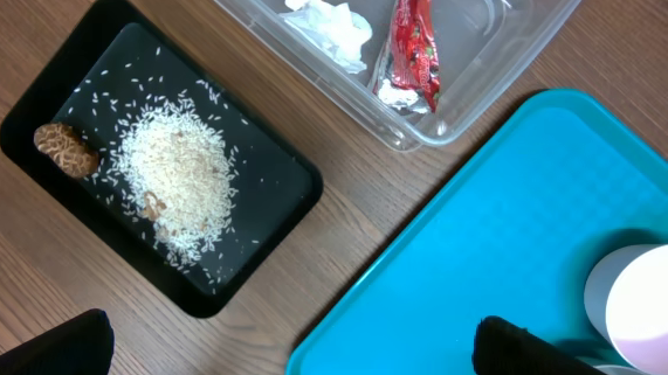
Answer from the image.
| the teal tray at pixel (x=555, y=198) along-axis offset from the gripper tips | 26.4 cm |
| end effector lateral offset to the teal tray | 25.6 cm to the right |
